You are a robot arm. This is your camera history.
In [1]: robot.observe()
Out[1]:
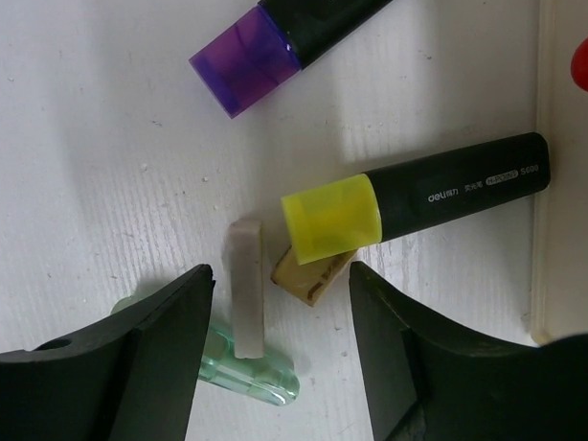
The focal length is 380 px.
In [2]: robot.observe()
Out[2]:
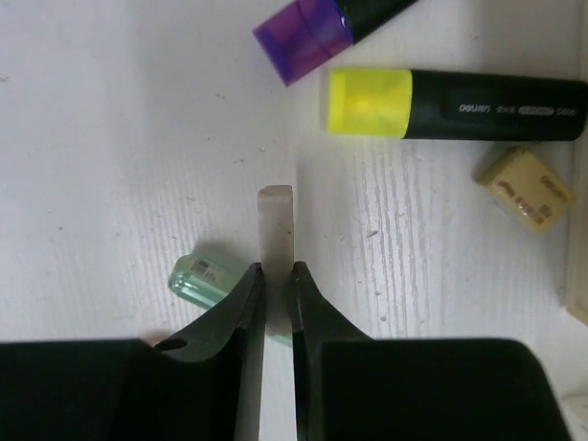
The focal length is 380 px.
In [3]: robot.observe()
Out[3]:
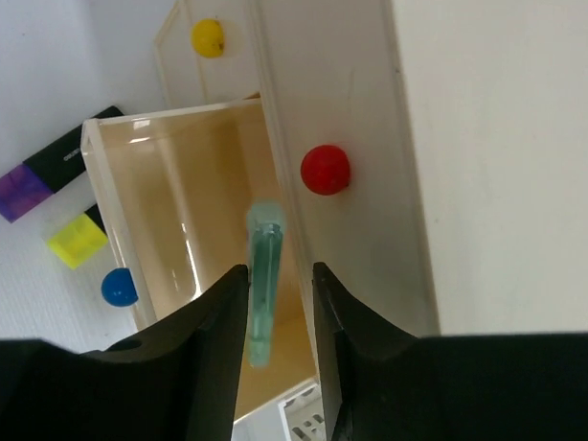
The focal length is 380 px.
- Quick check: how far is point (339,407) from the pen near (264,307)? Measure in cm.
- 8.4 cm
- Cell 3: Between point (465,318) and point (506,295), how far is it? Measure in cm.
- 2.5 cm
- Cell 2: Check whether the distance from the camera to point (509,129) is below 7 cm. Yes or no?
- no
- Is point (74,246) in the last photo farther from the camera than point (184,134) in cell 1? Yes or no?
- yes
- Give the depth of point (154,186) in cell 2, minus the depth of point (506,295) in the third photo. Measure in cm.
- 3.8 cm
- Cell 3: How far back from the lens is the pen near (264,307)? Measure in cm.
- 15.0 cm
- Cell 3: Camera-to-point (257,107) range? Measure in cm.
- 18.2 cm
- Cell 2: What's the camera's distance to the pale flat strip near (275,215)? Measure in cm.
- 13.3 cm
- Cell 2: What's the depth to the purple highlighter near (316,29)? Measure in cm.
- 14.4 cm
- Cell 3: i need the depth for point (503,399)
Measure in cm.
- 3.0 cm
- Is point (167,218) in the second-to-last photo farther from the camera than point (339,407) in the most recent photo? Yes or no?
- yes
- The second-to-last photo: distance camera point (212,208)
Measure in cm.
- 17.7 cm
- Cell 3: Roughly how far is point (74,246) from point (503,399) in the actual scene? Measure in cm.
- 28.5 cm
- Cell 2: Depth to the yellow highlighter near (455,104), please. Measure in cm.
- 14.8 cm
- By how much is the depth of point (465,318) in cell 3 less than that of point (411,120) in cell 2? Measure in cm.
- 2.4 cm
